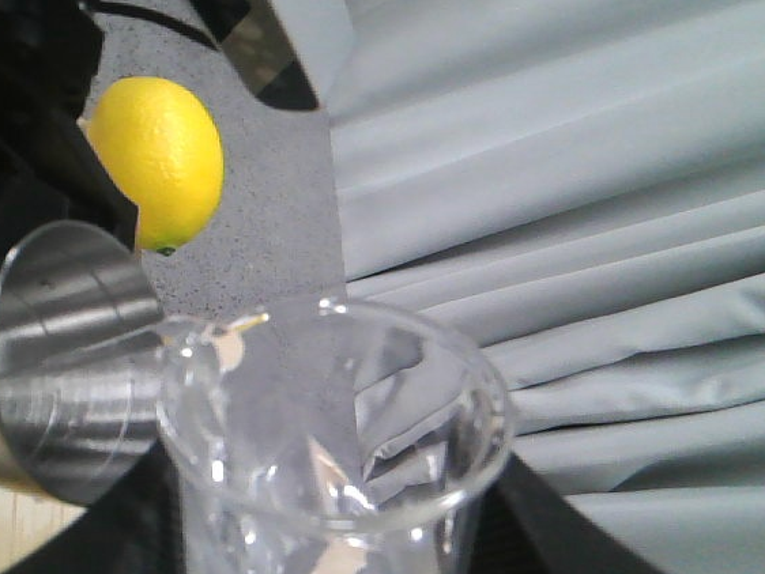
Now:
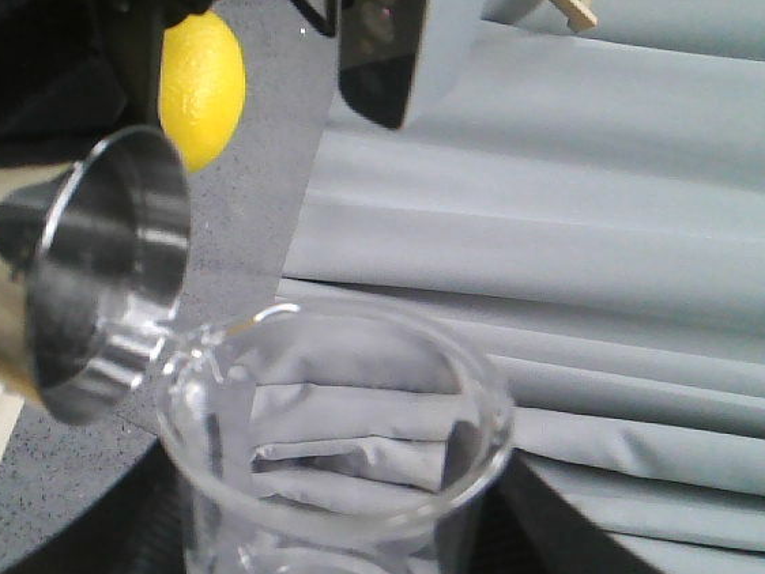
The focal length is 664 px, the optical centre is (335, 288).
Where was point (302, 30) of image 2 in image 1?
hidden
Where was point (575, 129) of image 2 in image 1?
[570, 17]
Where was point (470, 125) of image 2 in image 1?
[465, 61]
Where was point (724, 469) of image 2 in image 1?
out of view
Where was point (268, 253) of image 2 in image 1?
[324, 266]
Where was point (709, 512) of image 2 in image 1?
out of view
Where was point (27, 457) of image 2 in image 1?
hidden
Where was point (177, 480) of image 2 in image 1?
on the gripper
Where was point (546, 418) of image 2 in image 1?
[658, 310]
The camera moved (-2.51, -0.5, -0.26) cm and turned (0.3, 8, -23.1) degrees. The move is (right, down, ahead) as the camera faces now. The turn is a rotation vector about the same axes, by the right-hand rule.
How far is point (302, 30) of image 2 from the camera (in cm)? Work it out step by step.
In image 1: hidden, so can't triangulate
Depth ~ 63.6 cm
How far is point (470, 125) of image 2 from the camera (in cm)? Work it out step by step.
In image 1: (465, 61)
Lens distortion: small
With the camera's turn undone = (465, 61) rotated by (-0.3, -8, 23.1) degrees = (448, 120)
Disparity in x = 448 - 470 = -22 px
Pixels from centre = 448 - 335 = 113 px
Depth = (focal length * move right - pixels from centre * move ahead) / disparity = (664 * (-2.51) - 113 * (-0.26)) / (-22) = (-1666.64 - (-29.38)) / (-22) = -1637.26 / (-22) = 74.4 cm
